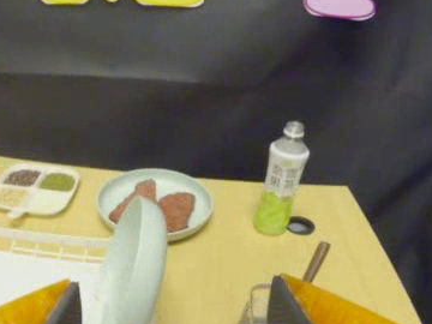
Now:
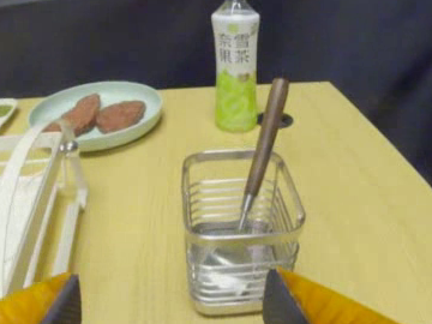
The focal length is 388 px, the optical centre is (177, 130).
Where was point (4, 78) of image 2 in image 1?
[57, 140]
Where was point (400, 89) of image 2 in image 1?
[402, 188]
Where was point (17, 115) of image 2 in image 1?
[80, 190]
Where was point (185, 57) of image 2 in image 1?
[225, 147]
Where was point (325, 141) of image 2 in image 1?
[336, 247]
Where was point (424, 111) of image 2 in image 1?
[419, 207]
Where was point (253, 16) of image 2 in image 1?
[305, 154]
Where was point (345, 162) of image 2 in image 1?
[348, 270]
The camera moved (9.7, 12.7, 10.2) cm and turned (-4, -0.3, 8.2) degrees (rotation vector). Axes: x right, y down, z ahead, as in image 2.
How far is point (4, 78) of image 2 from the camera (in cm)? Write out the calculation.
Match in image 1: (57, 140)
Lens distortion: too large to triangulate
Depth ~ 75.1 cm
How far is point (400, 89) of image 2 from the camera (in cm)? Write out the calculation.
Match in image 1: (402, 188)
Lens distortion: too large to triangulate
Depth ~ 78.6 cm
